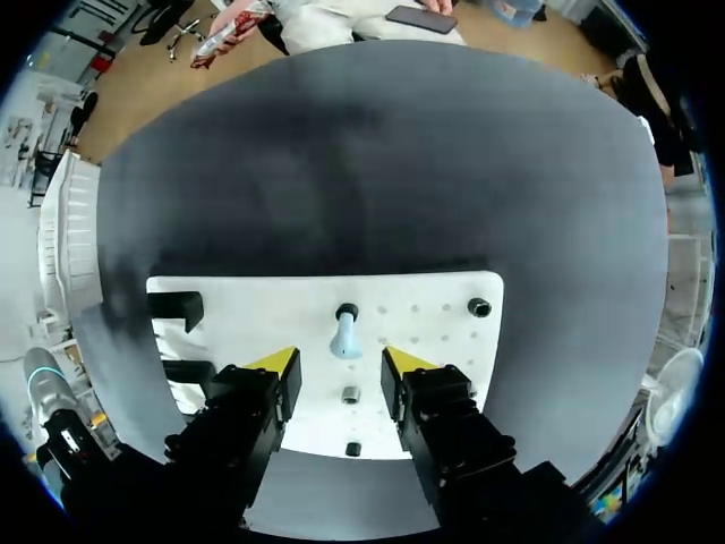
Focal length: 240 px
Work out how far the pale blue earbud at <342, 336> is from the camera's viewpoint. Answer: 115mm.
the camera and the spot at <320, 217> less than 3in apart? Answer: No.
